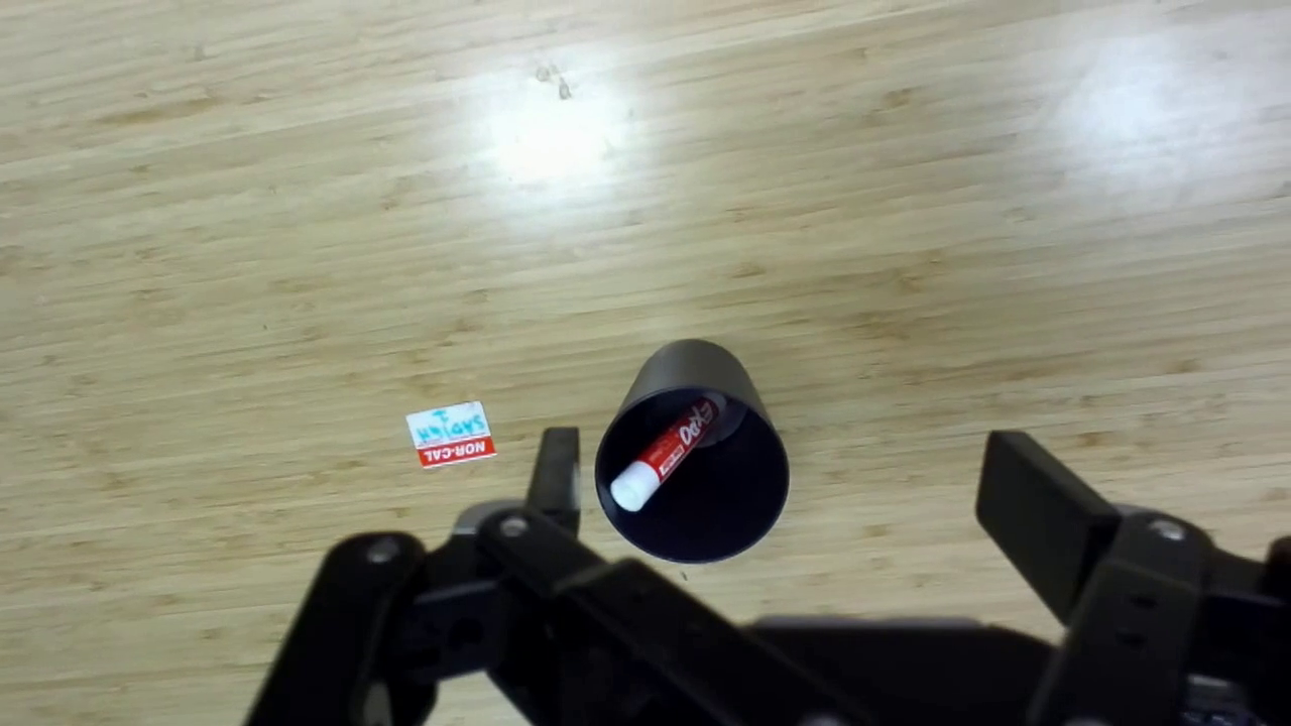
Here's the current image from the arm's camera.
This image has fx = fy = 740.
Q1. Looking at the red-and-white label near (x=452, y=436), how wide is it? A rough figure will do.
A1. 5 centimeters.

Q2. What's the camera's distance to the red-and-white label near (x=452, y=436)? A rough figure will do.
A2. 47 centimeters.

